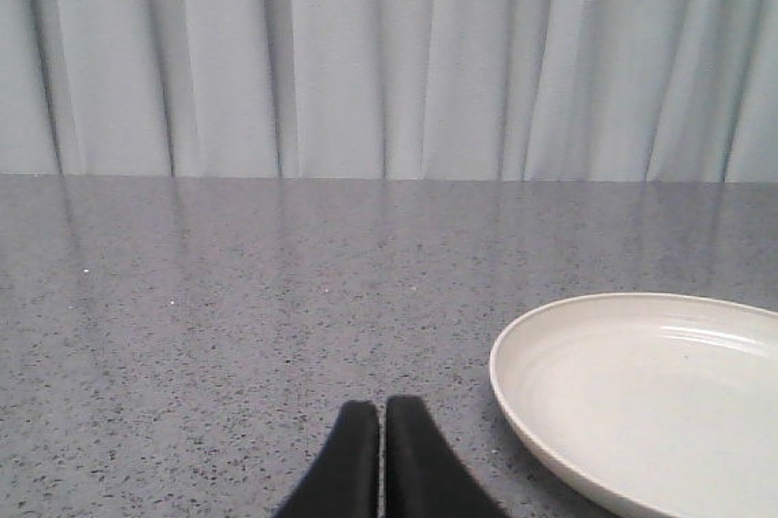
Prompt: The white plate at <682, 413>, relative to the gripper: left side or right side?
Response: right

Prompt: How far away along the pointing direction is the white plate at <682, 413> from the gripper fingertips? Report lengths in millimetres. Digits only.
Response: 172

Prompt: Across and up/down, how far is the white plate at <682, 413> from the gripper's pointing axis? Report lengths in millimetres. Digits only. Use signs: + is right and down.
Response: (146, 106)

